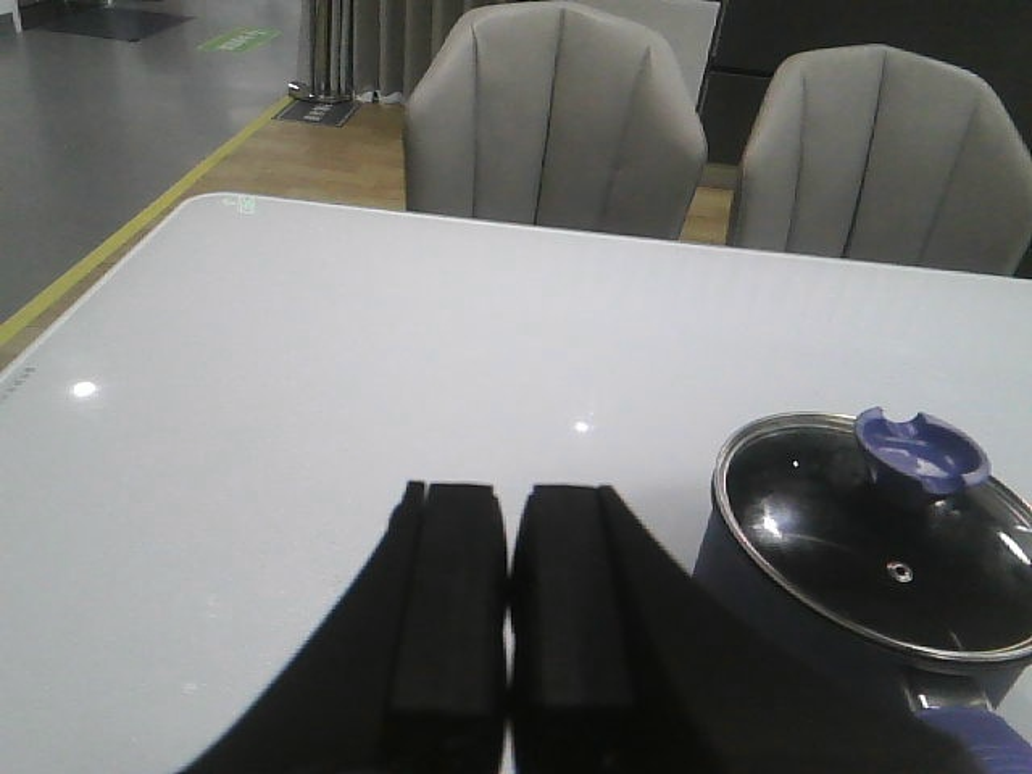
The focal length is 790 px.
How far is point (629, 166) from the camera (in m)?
1.271
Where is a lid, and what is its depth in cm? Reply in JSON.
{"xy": [915, 557], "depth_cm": 36.7}
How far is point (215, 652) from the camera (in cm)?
39.5
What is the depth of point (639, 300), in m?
0.775
